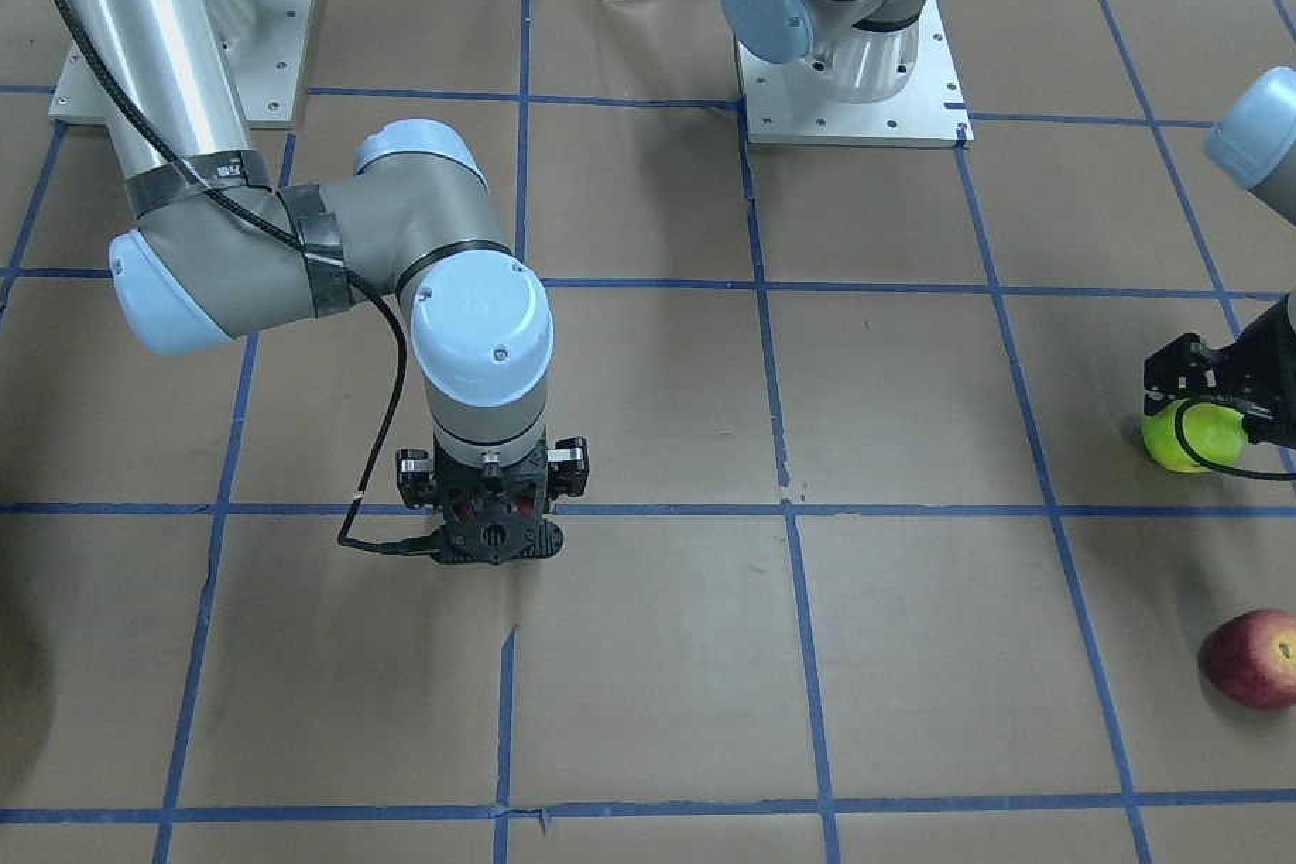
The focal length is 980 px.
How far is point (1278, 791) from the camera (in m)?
0.768
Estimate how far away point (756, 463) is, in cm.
88.6
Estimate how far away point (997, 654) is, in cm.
80.8
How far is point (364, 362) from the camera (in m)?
0.917
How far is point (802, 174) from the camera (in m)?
1.052
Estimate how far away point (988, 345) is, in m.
0.957
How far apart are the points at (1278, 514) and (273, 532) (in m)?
0.885
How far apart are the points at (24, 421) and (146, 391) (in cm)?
10.3
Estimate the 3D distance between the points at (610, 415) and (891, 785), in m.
0.379
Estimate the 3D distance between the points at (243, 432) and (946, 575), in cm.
62.7
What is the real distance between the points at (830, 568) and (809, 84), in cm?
55.7
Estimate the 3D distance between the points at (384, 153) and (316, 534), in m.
0.378
